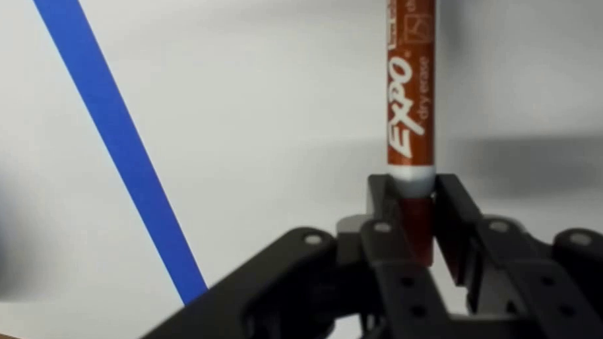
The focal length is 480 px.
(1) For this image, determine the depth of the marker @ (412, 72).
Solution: 15.6 centimeters
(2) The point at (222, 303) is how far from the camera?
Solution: 9.9 centimeters
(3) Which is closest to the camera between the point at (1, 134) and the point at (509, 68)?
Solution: The point at (509, 68)
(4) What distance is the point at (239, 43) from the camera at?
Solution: 20.6 centimeters
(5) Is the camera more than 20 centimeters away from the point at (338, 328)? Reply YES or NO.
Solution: YES
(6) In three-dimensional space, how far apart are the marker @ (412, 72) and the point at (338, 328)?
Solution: 19.5 centimeters
